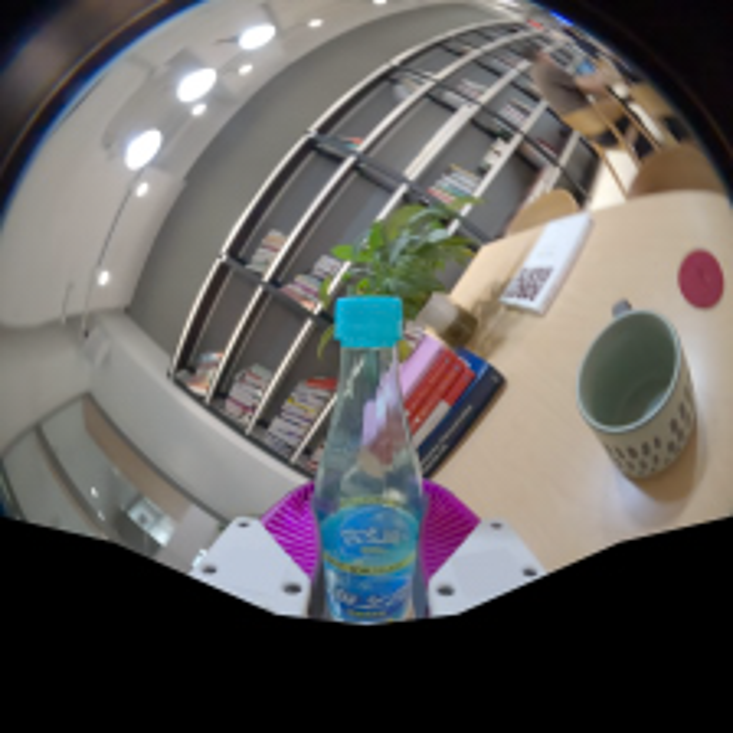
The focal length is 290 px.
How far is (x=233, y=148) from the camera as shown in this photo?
1740 mm

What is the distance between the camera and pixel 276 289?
1764mm

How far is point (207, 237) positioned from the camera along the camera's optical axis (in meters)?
1.954

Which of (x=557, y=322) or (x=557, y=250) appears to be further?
(x=557, y=250)

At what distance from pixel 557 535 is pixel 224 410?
7.600 ft

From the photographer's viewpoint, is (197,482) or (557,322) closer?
(557,322)

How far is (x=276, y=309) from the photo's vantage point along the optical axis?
6.757 ft

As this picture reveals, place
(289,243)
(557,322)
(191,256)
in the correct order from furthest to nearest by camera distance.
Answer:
(191,256)
(289,243)
(557,322)

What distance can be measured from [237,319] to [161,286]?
0.936 m

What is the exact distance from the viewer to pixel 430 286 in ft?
1.668

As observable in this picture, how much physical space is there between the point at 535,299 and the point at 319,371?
1.893 metres

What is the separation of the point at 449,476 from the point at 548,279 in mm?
361

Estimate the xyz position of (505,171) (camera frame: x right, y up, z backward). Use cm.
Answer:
(115.1, 161.8, -175.7)

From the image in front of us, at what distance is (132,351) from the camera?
178.0 cm

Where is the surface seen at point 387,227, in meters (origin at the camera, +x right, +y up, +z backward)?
(0.051, 0.356, -0.677)

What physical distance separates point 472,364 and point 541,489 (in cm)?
24.9

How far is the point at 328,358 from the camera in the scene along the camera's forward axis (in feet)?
7.083

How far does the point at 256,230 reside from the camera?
1.926 m

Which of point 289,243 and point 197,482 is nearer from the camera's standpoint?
point 289,243

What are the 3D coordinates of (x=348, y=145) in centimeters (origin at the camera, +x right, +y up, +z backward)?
(-13.7, 155.6, -157.3)

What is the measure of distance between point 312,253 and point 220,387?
4.338ft

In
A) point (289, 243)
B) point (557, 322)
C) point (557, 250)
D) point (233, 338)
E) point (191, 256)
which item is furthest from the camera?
point (191, 256)

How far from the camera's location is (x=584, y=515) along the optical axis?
0.525 feet
